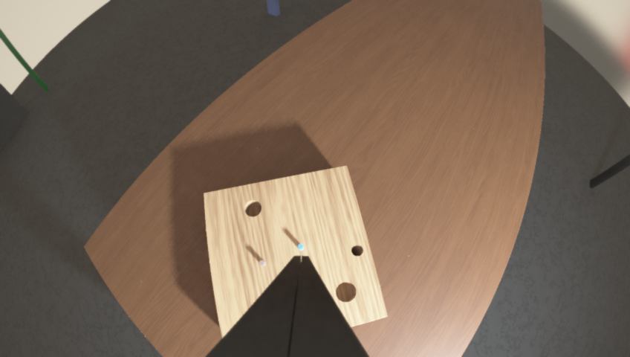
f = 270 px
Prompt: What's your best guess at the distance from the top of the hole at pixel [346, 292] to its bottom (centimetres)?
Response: 1.6 centimeters.

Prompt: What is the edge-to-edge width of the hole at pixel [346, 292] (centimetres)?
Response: 2.3 centimeters.

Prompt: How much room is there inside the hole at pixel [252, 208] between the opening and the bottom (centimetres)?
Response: 2.1 centimeters.

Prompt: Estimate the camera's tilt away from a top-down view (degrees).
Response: 24 degrees.

